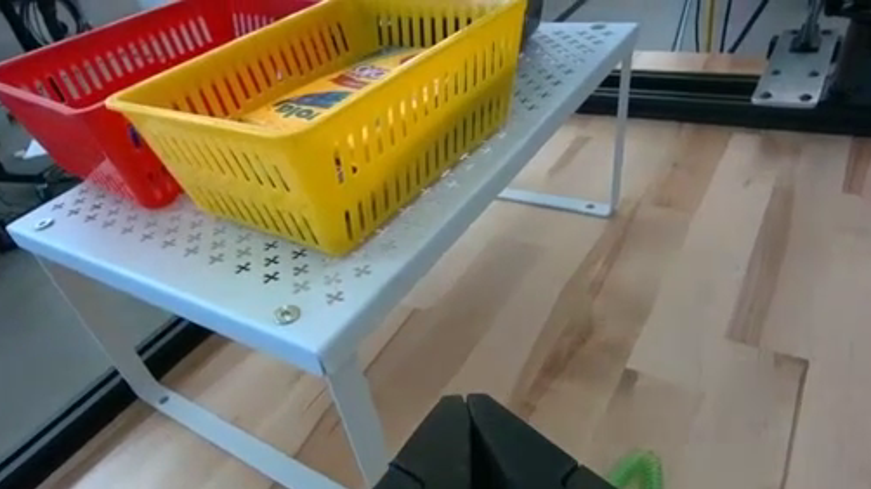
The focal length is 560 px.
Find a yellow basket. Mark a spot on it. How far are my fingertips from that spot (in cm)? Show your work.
Where the fingertips would meet: pixel (468, 416), depth ~ 11.0 cm
Yellow basket: pixel (313, 182), depth ~ 18.3 cm
Ahead = object depth - fingertip depth = 18.3 - 11.0 = 7.3 cm
Right of the fingertips ~ -4.4 cm
Down from the fingertips ~ -6.3 cm
Straight-line distance = sqrt(ahead**2 + right**2 + down**2) = sqrt(7.3**2 + (-4.4)**2 + (-6.3)**2) = 10.6 cm
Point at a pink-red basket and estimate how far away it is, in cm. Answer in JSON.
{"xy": [54, 84], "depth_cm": 29.1}
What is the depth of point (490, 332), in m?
0.366
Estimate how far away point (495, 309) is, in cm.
38.1
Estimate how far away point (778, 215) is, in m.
0.404
